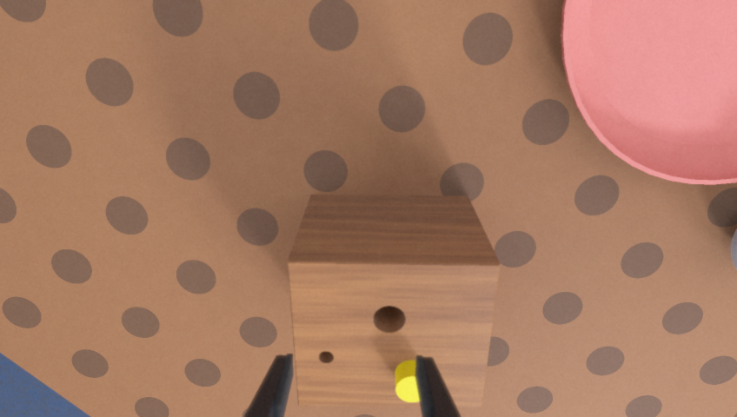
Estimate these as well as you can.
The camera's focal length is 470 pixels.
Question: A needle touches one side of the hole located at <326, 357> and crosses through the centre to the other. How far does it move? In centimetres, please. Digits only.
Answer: 0.6

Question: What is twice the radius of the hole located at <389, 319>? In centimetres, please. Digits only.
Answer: 1.1

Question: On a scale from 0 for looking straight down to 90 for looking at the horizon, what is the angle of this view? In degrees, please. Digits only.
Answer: 23

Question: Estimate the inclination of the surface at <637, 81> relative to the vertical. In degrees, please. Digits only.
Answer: 90

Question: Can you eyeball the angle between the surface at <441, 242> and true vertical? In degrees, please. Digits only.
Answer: 0

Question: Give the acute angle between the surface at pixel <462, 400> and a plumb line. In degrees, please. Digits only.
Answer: 90

